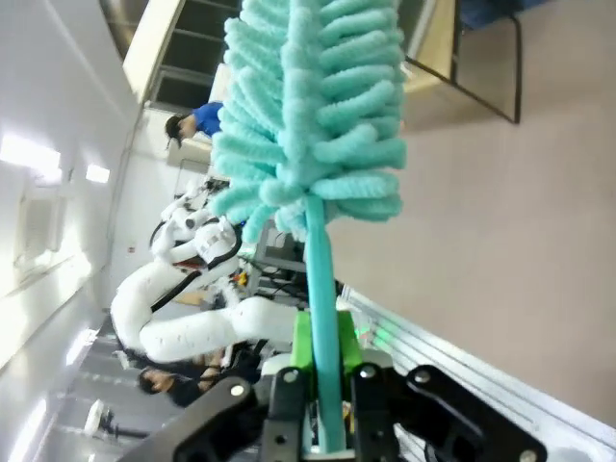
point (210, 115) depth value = 249.9 centimeters.
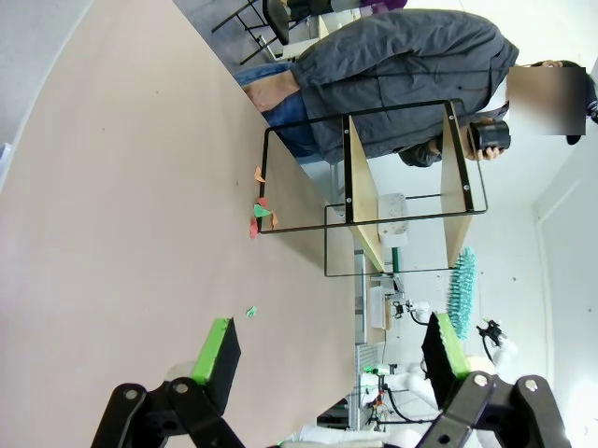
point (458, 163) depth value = 47.0 centimeters.
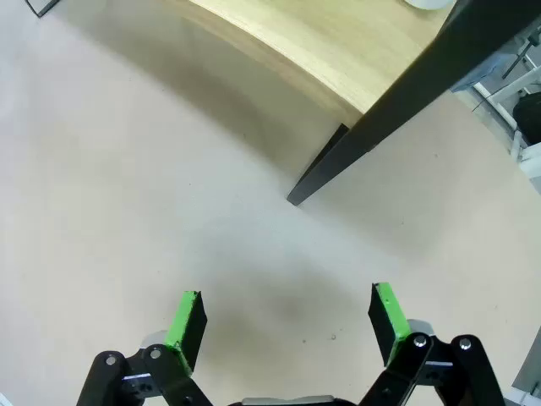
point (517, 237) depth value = 28.7 centimeters.
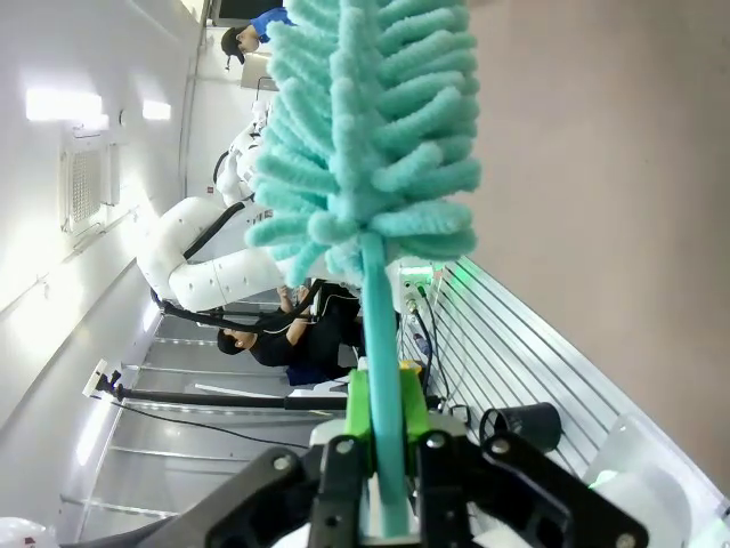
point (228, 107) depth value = 545.1 centimeters.
